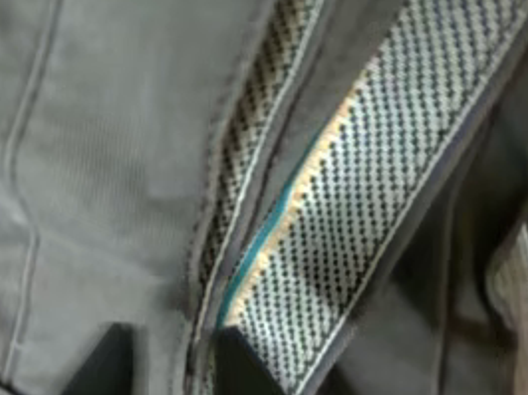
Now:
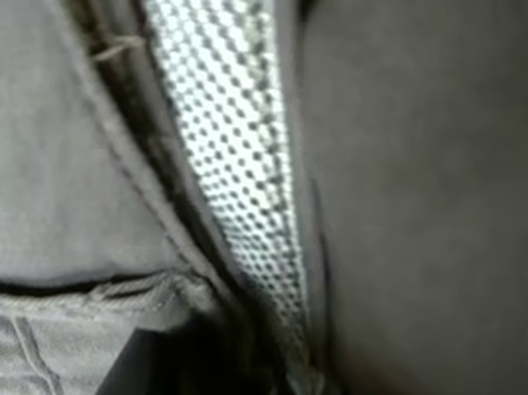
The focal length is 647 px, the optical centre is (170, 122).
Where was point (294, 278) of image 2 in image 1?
out of view
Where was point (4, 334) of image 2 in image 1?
out of view
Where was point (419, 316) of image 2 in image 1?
out of view
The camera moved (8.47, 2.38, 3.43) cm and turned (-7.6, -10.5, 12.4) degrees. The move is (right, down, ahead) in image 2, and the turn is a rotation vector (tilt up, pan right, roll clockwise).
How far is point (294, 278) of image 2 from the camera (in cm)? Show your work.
Same point in image 1: out of view, so can't triangulate
Depth ≈ 8.6 cm
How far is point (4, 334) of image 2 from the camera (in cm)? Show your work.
Same point in image 1: out of view, so can't triangulate
Depth ≈ 12.0 cm
